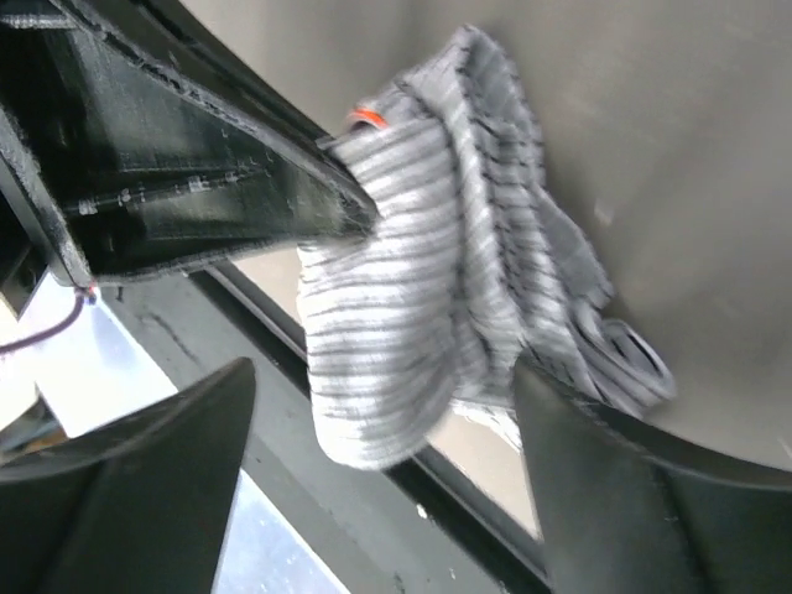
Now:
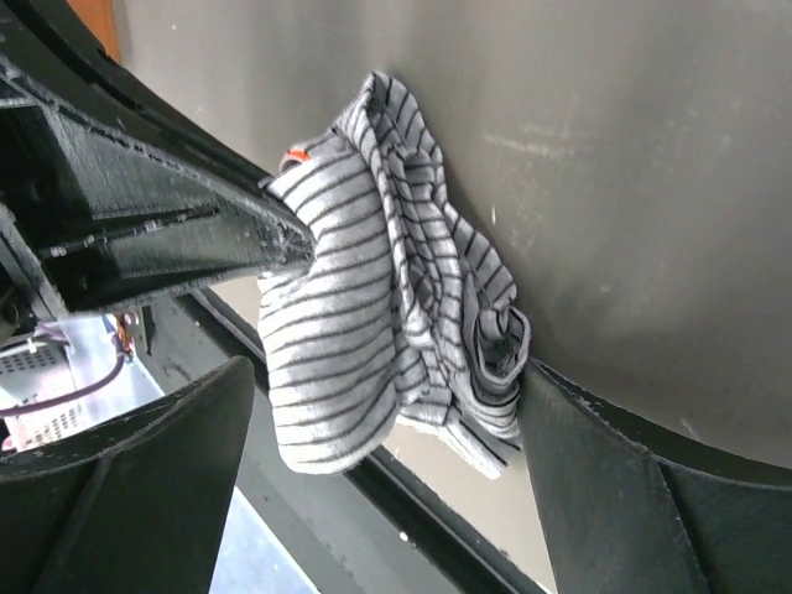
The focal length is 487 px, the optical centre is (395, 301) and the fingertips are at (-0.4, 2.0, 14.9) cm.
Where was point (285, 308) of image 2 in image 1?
[336, 289]
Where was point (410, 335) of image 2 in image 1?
[485, 329]
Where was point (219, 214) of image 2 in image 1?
[274, 178]
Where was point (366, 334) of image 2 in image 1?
[432, 327]
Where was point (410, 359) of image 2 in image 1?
[475, 350]
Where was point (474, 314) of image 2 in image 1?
[568, 314]
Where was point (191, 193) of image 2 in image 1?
[244, 150]
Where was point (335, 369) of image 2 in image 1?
[397, 364]
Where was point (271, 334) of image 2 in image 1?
[316, 315]
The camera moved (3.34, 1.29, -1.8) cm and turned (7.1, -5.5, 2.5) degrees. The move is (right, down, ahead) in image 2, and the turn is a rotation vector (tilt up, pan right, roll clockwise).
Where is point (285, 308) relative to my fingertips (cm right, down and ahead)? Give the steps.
Same point in image 1: (336, 289)
Lens distortion: small
With the camera's turn undone = (336, 289) rotated by (-7.1, 5.5, -2.5) degrees = (384, 351)
Parallax in x = 384 - 285 = 99 px
Pixels from centre = 384 - 395 = -11 px
Depth = (focal length * move right - pixels from centre * move ahead) / parallax = (487 * 3.34 - (-11) * (-1.8)) / 99 = (1626.58 - 19.8) / 99 = 1606.78 / 99 = 16.2 cm
Right of the camera = (x - centre x) * depth / focal length = (285 - 395) * 16.2 / 487 = -3.7 cm
Down from the camera = (y - centre y) * depth / focal length = (308 - 301) * 16.2 / 487 = 0.2 cm
Offset = (right, down, depth) - fingertips = (-3.7, 0.2, 16.2) - (-0.4, 2.0, 14.9) = (-3.3, -1.8, 1.3) cm
Between the fingers? no
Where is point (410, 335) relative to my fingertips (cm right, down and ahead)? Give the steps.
Same point in image 1: (485, 329)
Lens distortion: small
With the camera's turn undone = (485, 329) rotated by (-7.1, 5.5, -2.5) degrees = (539, 387)
Parallax in x = 539 - 410 = 129 px
Pixels from centre = 539 - 395 = 144 px
Depth = (focal length * move right - pixels from centre * move ahead) / parallax = (487 * 3.34 - 144 * (-1.8)) / 129 = (1626.58 - (-259.2)) / 129 = 1885.78 / 129 = 14.6 cm
Right of the camera = (x - centre x) * depth / focal length = (410 - 395) * 14.6 / 487 = 0.4 cm
Down from the camera = (y - centre y) * depth / focal length = (335 - 301) * 14.6 / 487 = 1.0 cm
Offset = (right, down, depth) - fingertips = (0.4, 1.0, 14.6) - (-0.4, 2.0, 14.9) = (0.8, -1.0, -0.3) cm
Between the fingers? maybe
